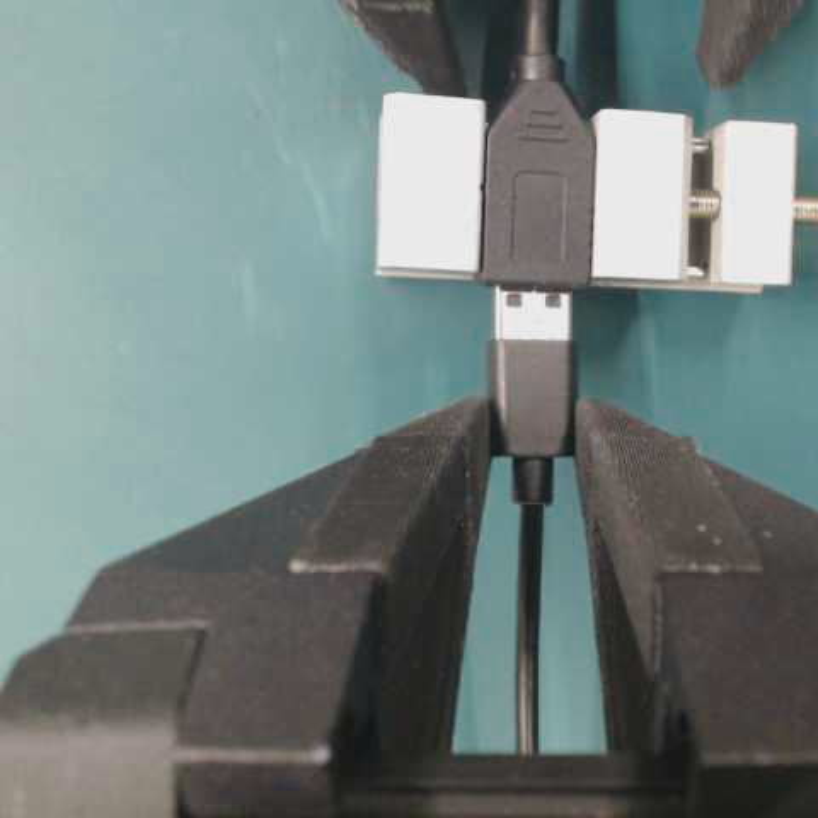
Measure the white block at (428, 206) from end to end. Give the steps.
Actual size ≈ 2.7 cm
Edges: (426, 274), (433, 95)
Size in the image = √((433 − 426)² + (274 − 95)²) = 179 px
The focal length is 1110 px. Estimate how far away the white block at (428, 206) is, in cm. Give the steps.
Depth = focal length × actual size ÷ size in the image = 1110 × 2.7 ÷ 179 = 16.7 cm
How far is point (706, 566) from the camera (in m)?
0.089
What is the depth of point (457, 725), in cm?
19.4
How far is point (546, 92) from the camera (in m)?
0.170
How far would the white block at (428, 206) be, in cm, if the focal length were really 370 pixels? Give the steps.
Depth = focal length × actual size ÷ size in the image = 370 × 2.7 ÷ 179 = 5.6 cm
